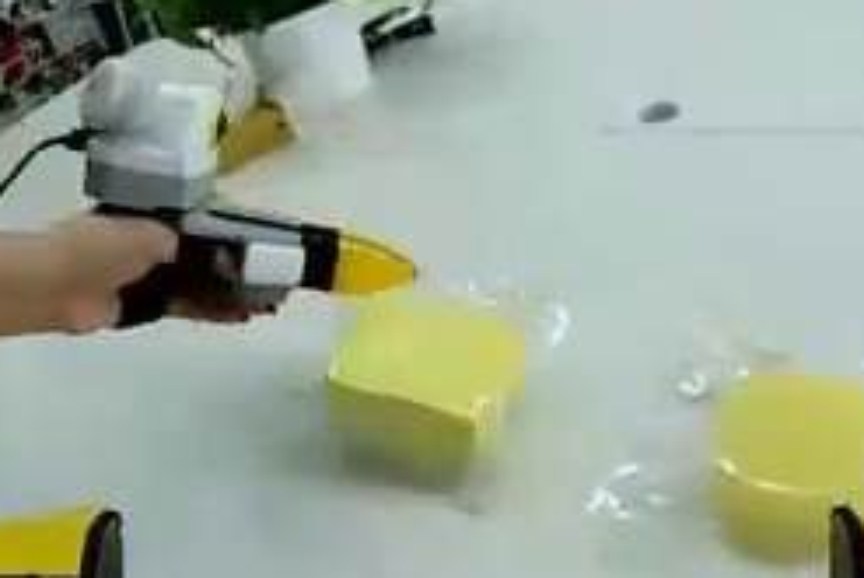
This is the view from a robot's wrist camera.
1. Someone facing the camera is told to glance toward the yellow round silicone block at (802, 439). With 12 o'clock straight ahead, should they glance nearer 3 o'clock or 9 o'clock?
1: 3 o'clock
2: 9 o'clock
2
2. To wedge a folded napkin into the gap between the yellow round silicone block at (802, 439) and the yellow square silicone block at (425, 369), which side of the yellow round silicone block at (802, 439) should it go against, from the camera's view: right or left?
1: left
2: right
1
